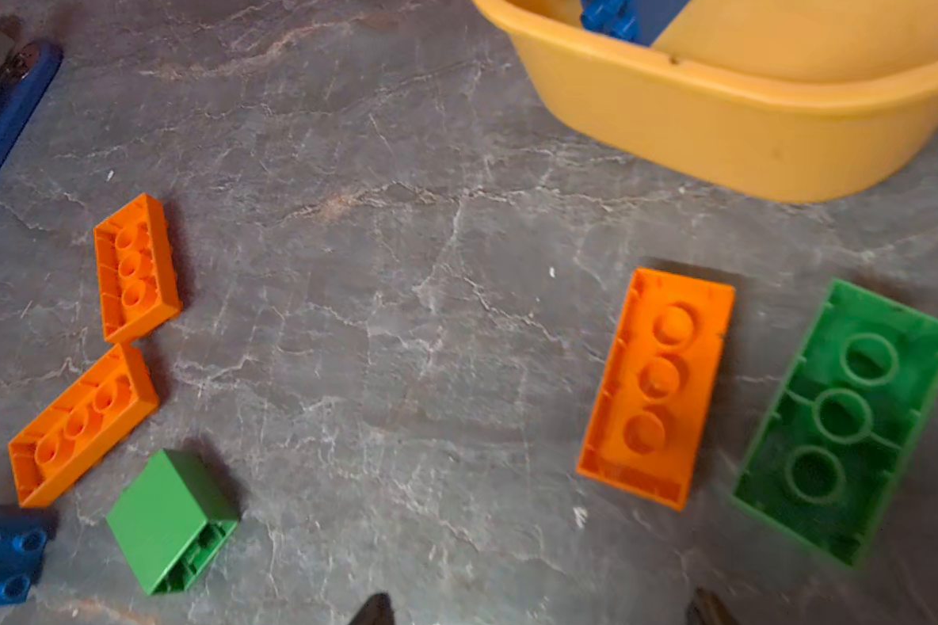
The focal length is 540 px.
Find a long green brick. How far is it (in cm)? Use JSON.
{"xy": [845, 420], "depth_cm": 14.0}
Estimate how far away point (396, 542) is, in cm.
18.2
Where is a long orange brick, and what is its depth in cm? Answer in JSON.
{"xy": [657, 386], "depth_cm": 16.4}
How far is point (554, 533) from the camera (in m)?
0.17
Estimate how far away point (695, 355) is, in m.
0.16
